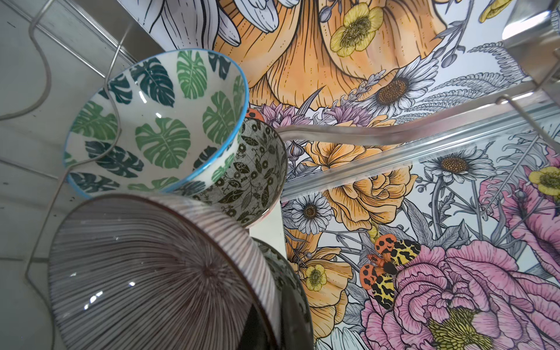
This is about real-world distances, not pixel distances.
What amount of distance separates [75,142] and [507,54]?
561mm

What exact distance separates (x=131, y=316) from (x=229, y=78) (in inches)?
5.98

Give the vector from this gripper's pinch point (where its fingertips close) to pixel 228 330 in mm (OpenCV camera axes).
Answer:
(-24, 24, 13)

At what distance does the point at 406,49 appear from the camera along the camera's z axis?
288mm

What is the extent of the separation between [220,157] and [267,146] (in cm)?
10.4

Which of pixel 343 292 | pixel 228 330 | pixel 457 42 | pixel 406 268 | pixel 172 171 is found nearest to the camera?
pixel 228 330

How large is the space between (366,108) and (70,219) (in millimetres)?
426

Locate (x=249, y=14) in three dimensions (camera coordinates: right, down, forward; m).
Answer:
(-0.029, -0.187, 0.228)

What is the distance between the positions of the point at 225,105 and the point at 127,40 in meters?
0.10

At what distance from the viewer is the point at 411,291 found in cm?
42.7

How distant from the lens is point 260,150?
22.2cm

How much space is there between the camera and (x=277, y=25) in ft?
0.79

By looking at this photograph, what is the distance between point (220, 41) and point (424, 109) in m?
0.41

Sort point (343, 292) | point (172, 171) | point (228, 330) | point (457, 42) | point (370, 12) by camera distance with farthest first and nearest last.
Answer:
point (343, 292) > point (457, 42) > point (370, 12) > point (172, 171) > point (228, 330)

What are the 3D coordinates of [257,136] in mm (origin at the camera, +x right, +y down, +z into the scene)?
(-18, -50, 212)

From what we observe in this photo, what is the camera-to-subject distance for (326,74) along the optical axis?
0.31 meters

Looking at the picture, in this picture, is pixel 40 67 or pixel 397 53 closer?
pixel 40 67

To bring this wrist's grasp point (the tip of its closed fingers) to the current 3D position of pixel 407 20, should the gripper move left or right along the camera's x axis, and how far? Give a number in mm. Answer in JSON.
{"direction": "right", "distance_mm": 174}

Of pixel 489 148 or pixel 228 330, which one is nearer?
pixel 228 330

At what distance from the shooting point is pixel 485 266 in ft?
1.28

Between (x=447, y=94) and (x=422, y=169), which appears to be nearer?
(x=447, y=94)

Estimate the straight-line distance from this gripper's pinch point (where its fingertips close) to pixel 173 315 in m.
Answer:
0.06

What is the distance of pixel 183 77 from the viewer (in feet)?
0.53

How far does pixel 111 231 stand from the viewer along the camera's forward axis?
94mm

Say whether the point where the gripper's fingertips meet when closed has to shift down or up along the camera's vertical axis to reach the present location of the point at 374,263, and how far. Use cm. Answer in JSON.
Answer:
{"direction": "down", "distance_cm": 12.5}

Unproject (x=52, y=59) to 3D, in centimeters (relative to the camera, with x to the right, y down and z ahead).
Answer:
(-13.7, -7.4, 12.2)

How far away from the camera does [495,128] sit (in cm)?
43.9
